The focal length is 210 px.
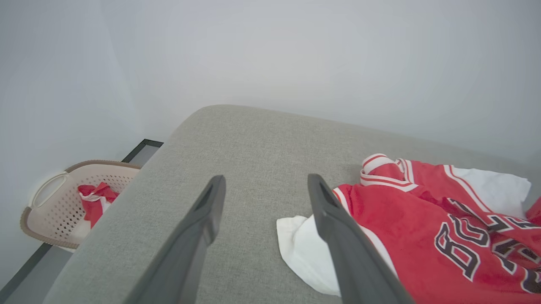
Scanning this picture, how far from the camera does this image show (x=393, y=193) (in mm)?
250

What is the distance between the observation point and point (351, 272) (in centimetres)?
6.0

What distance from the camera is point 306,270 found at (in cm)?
21.1

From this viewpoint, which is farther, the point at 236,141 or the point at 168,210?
the point at 236,141

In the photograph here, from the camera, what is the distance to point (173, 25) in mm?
519

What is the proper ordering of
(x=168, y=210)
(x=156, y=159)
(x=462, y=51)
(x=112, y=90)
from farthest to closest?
(x=112, y=90) → (x=462, y=51) → (x=156, y=159) → (x=168, y=210)

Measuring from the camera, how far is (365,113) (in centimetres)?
60.8

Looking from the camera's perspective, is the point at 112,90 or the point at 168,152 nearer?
the point at 168,152

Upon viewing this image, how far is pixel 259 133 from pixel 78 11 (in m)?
0.53

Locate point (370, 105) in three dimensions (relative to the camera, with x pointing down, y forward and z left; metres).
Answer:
(-0.115, 0.589, -0.287)

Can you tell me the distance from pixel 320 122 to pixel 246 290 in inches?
12.94

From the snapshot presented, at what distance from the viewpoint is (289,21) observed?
47.6cm

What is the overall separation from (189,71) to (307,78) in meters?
0.34

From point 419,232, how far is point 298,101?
45.5 cm

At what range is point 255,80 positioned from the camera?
59.0 centimetres

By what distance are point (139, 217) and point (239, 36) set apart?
454 mm

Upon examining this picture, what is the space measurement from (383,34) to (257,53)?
0.988 feet

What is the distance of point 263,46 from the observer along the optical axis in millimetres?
523

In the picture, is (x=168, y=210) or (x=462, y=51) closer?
(x=168, y=210)

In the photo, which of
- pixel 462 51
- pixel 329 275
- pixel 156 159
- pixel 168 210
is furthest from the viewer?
pixel 462 51

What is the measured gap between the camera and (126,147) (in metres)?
0.75

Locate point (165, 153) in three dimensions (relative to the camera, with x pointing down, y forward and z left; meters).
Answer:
(0.014, 0.354, 0.176)

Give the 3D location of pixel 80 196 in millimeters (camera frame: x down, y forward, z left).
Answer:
(141, 558, 523)
